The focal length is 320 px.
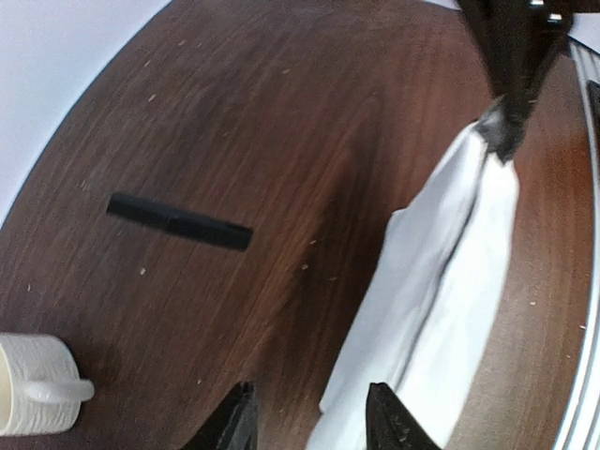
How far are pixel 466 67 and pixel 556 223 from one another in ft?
0.715

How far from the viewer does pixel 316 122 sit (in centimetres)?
30.4

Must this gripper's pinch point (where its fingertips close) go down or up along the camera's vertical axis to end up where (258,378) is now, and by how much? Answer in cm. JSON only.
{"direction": "down", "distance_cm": 6.0}

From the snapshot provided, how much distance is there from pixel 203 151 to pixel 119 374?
0.764ft

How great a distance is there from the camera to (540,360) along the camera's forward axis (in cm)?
20.9

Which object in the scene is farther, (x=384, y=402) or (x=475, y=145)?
(x=475, y=145)

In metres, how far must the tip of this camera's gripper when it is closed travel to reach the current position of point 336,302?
0.152

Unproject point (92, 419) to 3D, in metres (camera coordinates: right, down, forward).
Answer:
(-0.207, 0.178, 0.218)

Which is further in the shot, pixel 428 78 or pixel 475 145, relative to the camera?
pixel 428 78

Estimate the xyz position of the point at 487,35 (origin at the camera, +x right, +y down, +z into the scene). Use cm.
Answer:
(9.1, -10.1, 12.1)

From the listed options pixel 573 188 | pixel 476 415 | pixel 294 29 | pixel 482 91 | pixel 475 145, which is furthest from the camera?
pixel 294 29

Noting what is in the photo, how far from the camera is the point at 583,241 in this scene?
239 mm

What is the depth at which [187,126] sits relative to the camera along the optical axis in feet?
1.044

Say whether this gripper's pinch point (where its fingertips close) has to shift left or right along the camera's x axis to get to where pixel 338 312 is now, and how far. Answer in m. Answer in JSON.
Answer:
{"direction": "right", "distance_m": 0.023}

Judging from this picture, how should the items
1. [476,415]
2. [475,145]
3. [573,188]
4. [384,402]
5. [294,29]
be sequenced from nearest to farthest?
[384,402], [475,145], [476,415], [573,188], [294,29]

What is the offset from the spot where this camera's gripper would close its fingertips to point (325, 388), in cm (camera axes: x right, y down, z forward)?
(1.2, 6.5, 12.9)

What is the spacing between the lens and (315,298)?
0.808ft

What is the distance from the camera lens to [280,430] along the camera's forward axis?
0.697 ft

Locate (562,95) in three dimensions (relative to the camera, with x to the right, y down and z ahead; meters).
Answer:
(0.347, -0.190, 0.304)

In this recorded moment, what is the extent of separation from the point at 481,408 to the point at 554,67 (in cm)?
46.2

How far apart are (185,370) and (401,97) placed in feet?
1.111

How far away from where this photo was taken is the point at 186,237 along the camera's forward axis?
272 mm

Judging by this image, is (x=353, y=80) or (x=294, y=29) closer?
(x=353, y=80)

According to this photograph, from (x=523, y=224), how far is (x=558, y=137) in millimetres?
144

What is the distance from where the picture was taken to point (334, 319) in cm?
24.0

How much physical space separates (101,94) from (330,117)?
340mm

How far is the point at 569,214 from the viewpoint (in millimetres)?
250
